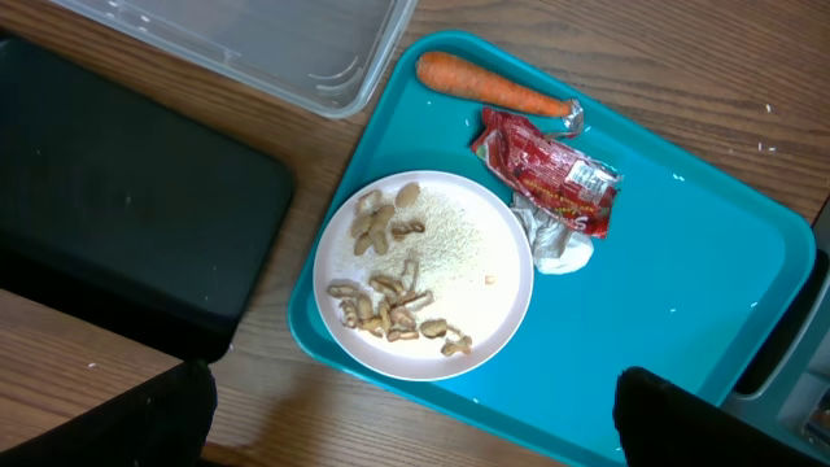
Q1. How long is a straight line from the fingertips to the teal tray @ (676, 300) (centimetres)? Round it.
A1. 39 cm

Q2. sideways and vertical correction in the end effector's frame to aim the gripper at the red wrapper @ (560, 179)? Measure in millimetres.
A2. 122 mm right, 42 mm down

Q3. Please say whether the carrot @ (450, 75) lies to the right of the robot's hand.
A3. yes

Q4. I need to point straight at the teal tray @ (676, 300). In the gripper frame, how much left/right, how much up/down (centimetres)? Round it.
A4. 25 cm right, 16 cm down

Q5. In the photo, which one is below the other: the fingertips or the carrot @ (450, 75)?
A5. the fingertips

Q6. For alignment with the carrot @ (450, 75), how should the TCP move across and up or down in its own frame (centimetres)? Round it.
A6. 3 cm right, 4 cm up

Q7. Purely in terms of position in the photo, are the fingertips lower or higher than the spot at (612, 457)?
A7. higher

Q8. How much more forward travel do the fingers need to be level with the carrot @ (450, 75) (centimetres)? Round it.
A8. 27 cm

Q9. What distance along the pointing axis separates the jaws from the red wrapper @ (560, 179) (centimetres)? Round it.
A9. 27 cm

